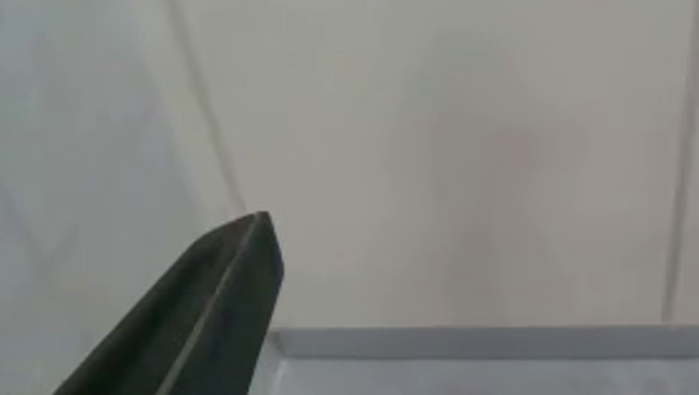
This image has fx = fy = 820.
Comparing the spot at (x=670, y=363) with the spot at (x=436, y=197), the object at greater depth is the spot at (x=670, y=363).
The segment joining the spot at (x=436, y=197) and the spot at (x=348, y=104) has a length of 11.7 cm.
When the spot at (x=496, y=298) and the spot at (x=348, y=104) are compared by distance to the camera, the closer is the spot at (x=348, y=104).
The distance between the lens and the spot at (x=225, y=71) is 71.0 cm.
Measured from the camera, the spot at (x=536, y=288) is 79.7 cm away.
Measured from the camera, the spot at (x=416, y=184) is 74.4 cm away.
